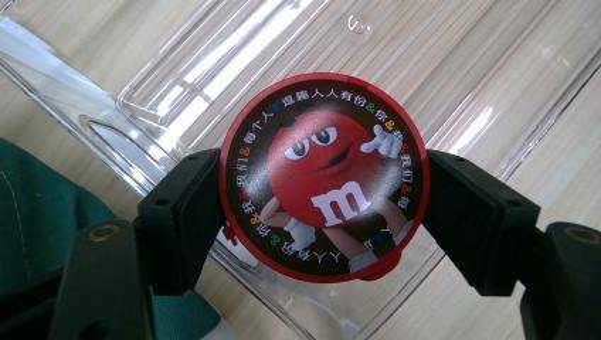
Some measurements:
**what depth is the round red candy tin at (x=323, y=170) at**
9.0 centimetres

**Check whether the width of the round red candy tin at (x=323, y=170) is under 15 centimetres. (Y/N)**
Y

